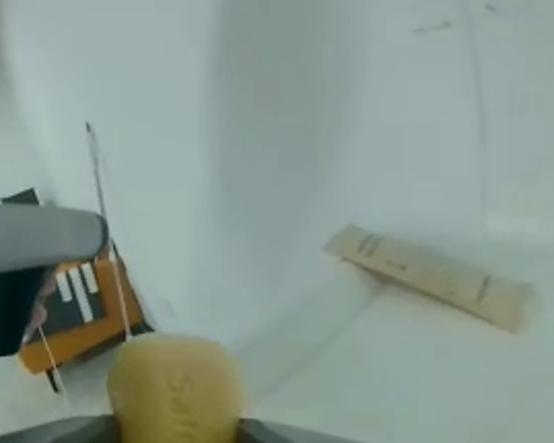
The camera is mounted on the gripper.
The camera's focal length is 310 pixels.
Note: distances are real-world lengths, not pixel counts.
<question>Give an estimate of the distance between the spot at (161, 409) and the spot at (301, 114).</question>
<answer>Straight line: 39.9 cm.</answer>
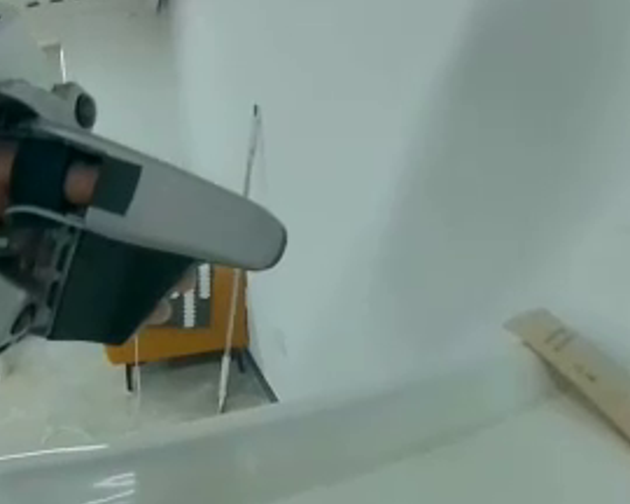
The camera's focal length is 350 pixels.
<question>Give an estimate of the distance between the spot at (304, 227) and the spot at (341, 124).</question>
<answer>Straight line: 28.8 cm.</answer>
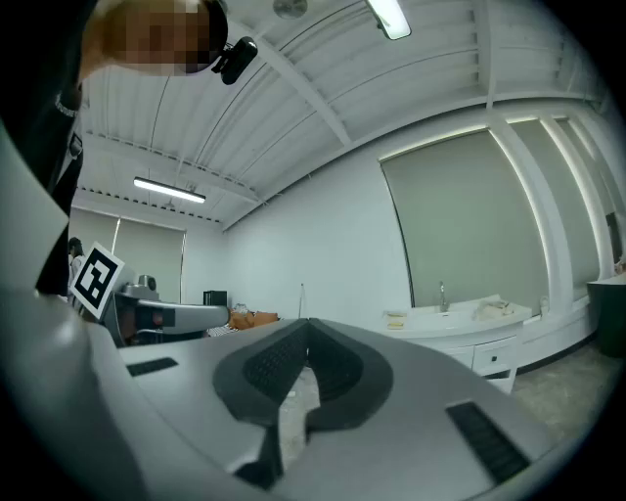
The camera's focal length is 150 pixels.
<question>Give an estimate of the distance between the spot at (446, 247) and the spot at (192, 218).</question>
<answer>Straight line: 481.6 cm.</answer>
